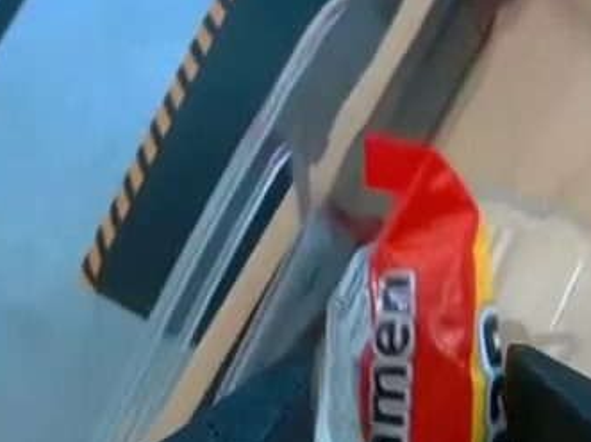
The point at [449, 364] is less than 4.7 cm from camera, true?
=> No.
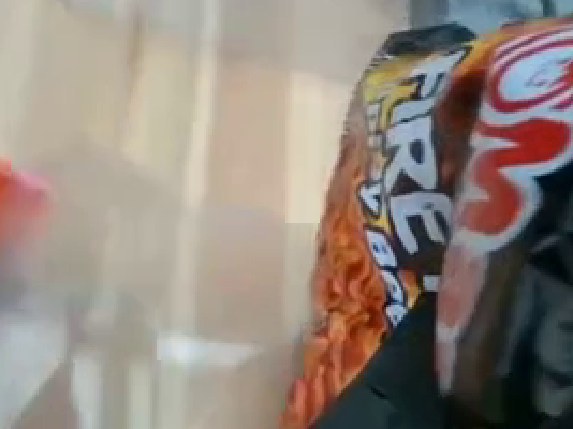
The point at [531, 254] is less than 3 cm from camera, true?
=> No.
